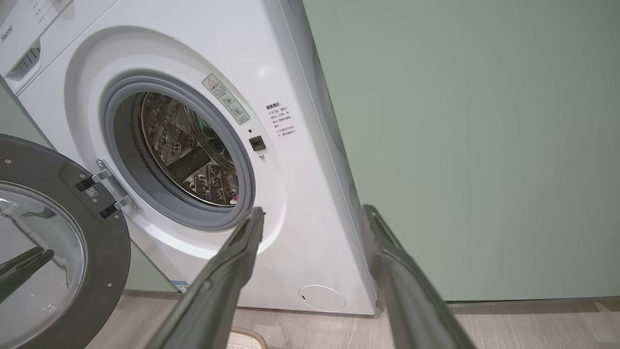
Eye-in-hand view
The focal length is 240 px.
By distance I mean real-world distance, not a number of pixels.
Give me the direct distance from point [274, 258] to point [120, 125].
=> ~0.417 metres
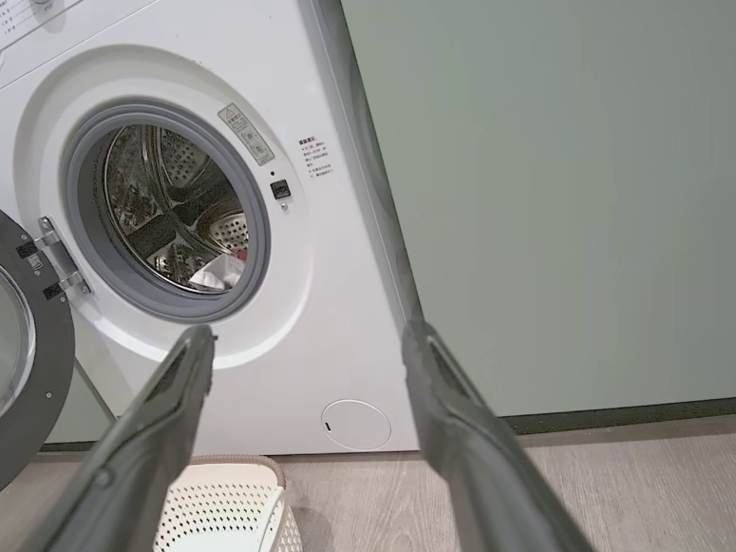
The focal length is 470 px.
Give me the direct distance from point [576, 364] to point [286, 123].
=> ~0.482 metres
